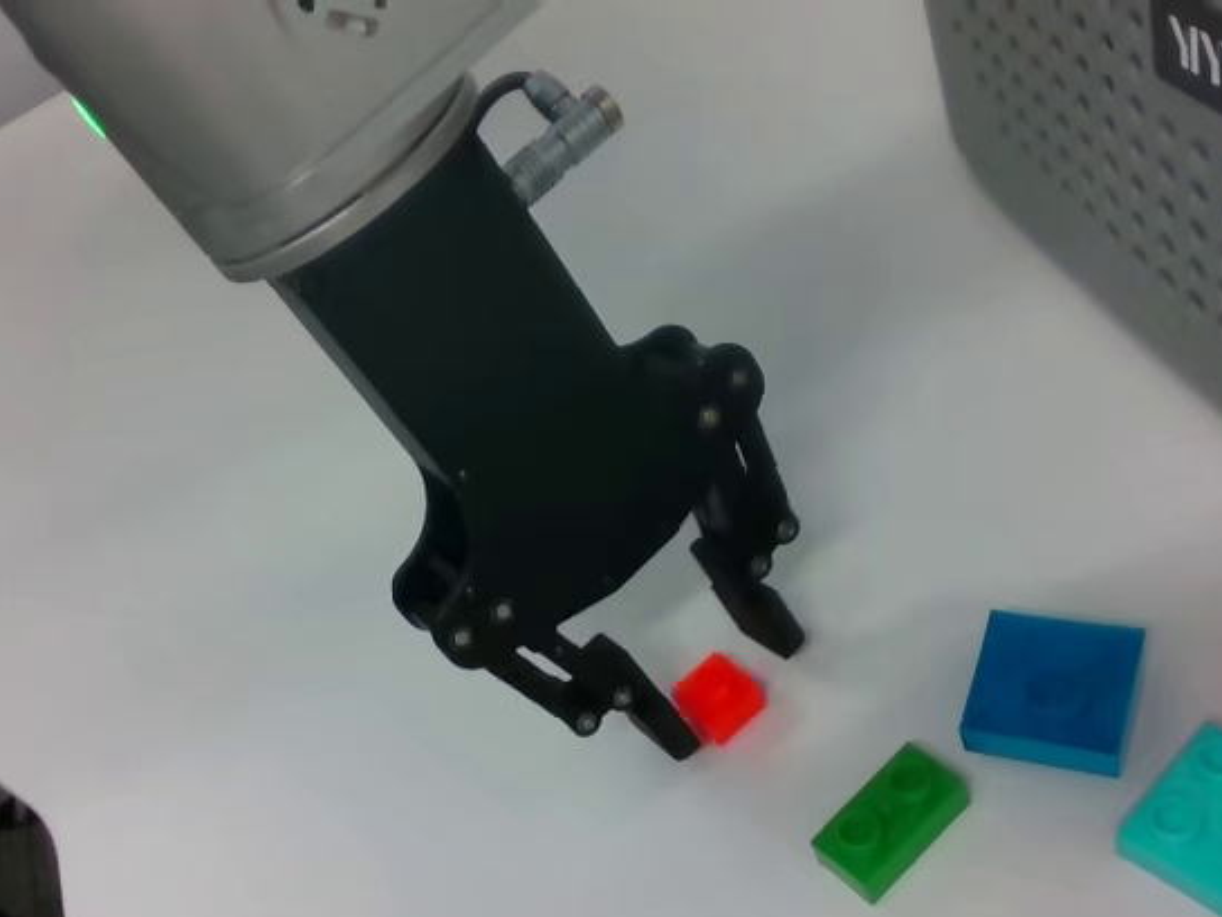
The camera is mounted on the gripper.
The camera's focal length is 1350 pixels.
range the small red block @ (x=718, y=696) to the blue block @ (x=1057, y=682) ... 7.4 centimetres
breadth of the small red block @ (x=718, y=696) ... 1.7 centimetres
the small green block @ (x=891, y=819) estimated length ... 3.2 centimetres
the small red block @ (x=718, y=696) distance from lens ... 31.8 centimetres
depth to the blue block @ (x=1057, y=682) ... 28.7 centimetres
